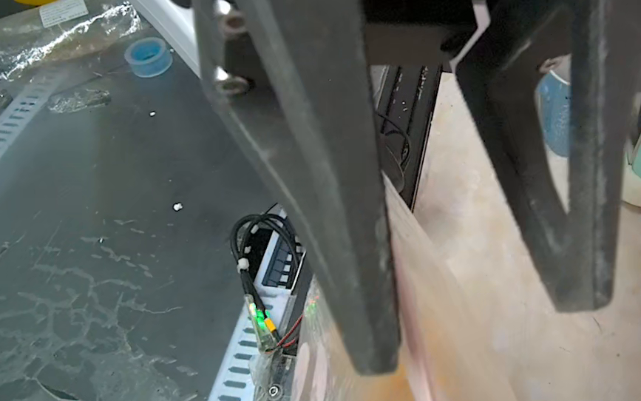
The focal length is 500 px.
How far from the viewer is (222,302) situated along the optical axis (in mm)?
488

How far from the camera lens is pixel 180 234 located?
0.55 meters

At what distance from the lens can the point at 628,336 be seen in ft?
1.25

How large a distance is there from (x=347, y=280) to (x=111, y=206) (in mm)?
539

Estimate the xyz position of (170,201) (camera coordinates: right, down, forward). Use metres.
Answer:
(-0.147, 0.002, 0.572)

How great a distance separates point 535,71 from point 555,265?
0.05m

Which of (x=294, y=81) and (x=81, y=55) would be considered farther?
(x=81, y=55)

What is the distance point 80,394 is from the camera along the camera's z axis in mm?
468

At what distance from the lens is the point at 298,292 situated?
0.48m

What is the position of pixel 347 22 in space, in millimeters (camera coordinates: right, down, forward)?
(5, -26, 81)

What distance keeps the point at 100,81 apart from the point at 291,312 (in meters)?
0.41

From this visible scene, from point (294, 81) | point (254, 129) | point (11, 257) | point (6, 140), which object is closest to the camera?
point (294, 81)

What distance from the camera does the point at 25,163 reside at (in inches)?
25.38

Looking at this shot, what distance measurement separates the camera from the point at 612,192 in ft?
0.29

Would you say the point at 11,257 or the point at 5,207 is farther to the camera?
the point at 5,207

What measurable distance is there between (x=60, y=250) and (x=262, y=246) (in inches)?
7.73

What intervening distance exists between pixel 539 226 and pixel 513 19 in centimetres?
4.8

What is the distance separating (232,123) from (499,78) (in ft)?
0.22

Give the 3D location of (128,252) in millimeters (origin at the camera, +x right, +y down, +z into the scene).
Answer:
(-177, 48, 543)

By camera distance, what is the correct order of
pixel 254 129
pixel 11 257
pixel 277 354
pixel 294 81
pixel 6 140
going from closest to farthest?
pixel 294 81 < pixel 254 129 < pixel 277 354 < pixel 11 257 < pixel 6 140

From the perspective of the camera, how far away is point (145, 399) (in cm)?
45.1

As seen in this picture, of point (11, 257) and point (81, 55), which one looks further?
point (81, 55)

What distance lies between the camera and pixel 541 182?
11.7cm
